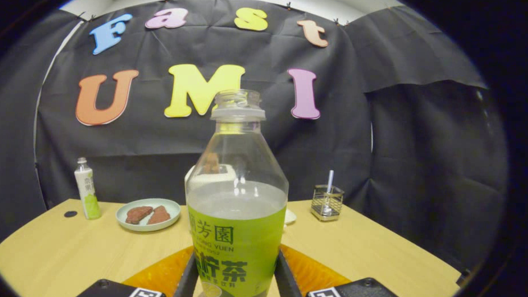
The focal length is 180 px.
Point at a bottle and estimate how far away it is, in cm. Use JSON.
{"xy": [237, 204], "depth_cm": 8.9}
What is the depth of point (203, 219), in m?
0.091
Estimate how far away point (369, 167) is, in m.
0.820
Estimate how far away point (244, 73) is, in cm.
66.6
